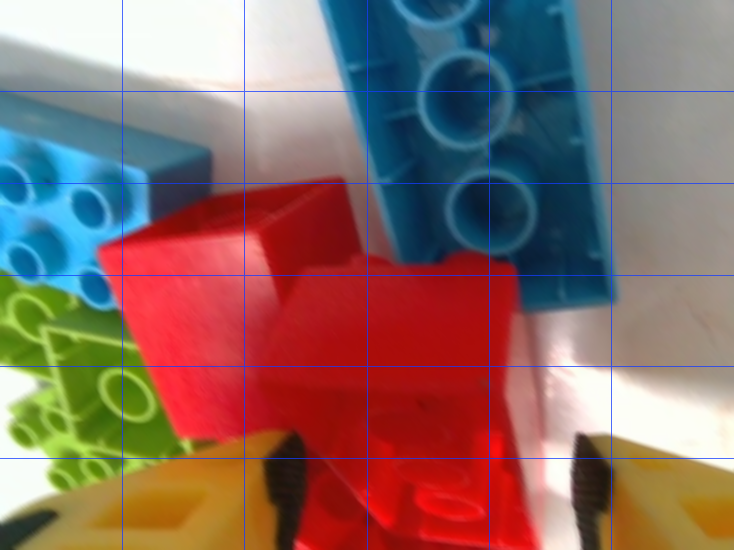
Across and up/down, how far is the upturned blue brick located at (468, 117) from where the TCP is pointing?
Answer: 0.4 cm to the right and 5.6 cm up.
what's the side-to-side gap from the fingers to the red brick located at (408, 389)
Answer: Something like 0.4 cm to the left.
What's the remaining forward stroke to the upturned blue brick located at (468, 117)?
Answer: 1.2 cm more.
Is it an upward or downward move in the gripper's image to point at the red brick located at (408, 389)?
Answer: Head up to aim at the red brick located at (408, 389).
